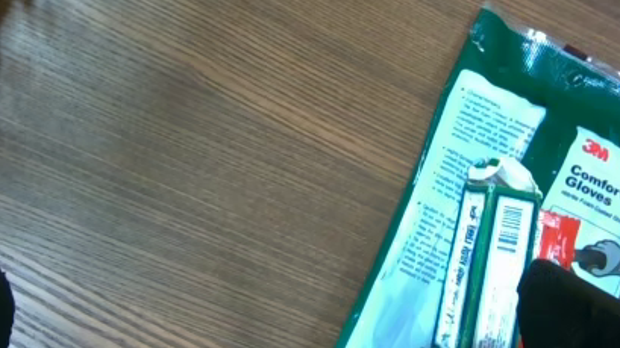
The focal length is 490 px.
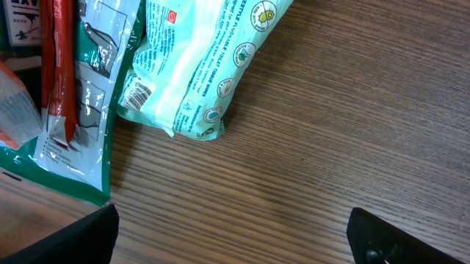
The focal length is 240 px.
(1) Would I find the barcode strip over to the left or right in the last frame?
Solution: left
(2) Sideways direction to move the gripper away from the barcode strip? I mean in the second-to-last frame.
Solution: left
